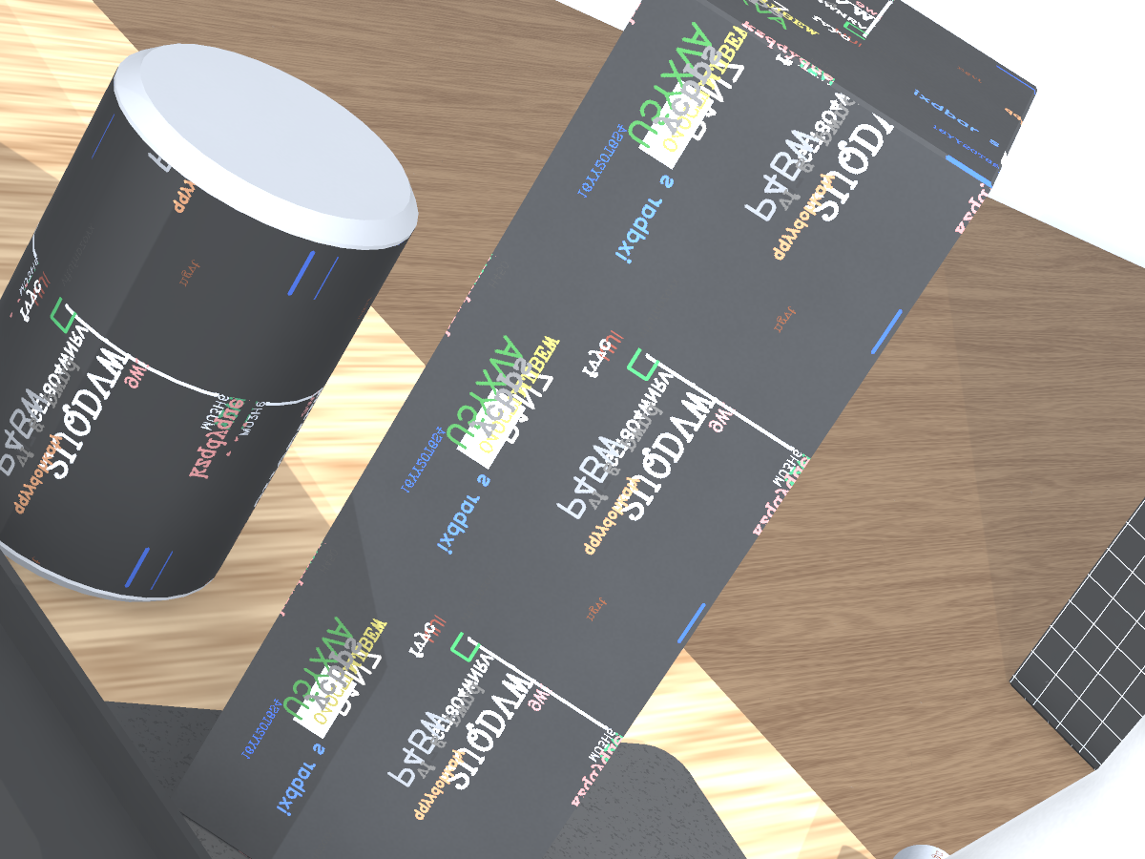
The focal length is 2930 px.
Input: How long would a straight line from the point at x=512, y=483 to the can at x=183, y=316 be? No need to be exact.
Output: 10 cm
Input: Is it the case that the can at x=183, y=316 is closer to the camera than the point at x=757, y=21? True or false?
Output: false
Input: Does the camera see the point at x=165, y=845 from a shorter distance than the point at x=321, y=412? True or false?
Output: true
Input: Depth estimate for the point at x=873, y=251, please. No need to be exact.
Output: 53 cm
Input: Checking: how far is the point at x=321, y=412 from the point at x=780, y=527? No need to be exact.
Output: 234 cm
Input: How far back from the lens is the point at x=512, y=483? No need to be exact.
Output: 57 cm
